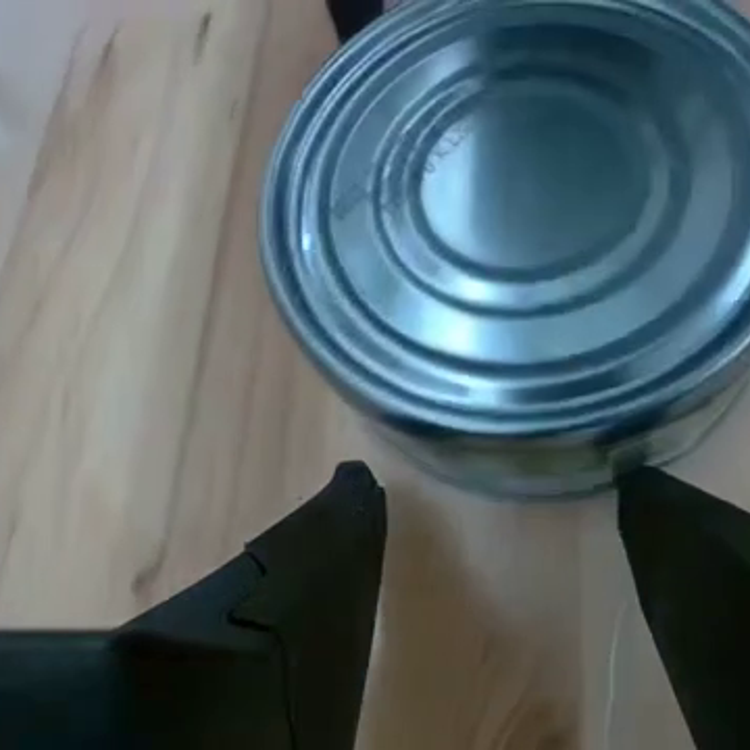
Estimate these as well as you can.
Tell me the horizontal and vertical moves to align the end effector with the tin located at [540, 211].
Answer: Right 0.3cm, then up 4.6cm.
distance camera the tin located at [540, 211]
Answer: 9.1cm.
